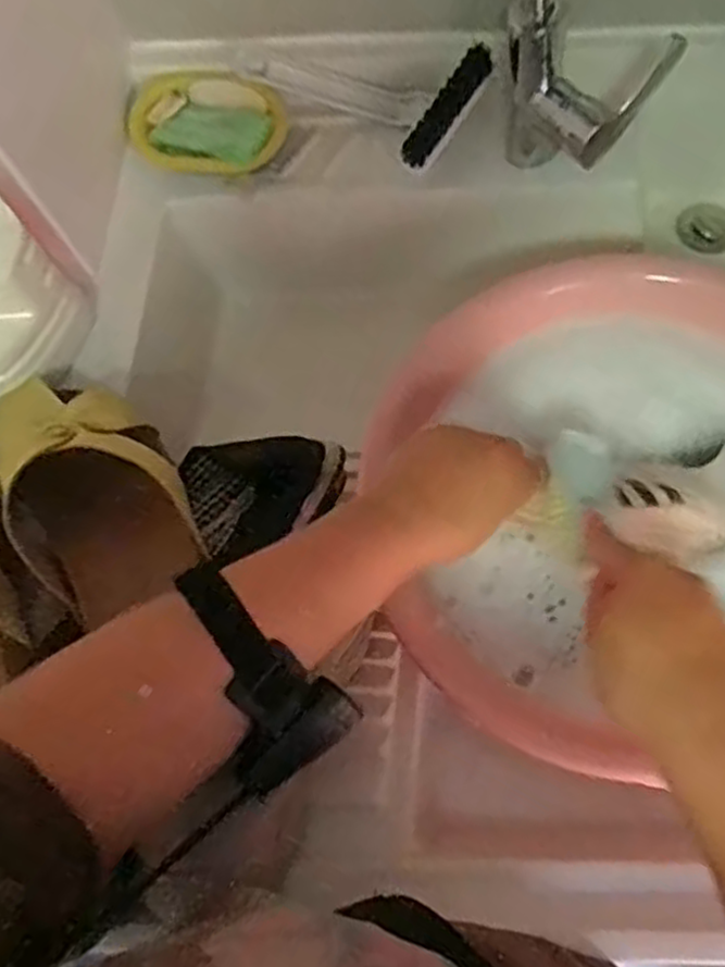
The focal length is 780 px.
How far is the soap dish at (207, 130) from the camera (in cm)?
65.0
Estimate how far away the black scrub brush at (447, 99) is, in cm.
64.1
